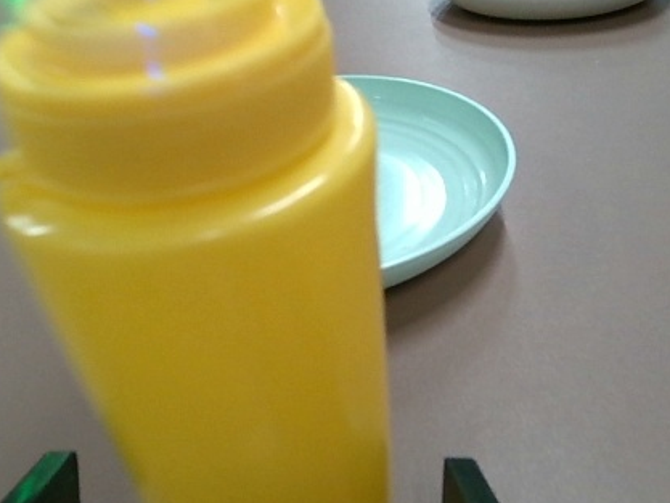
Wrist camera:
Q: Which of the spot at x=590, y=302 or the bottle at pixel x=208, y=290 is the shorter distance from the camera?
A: bottle at pixel x=208, y=290
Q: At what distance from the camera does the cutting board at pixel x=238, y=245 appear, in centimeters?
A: no cutting board in this image
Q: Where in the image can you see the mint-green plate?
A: x=441, y=177
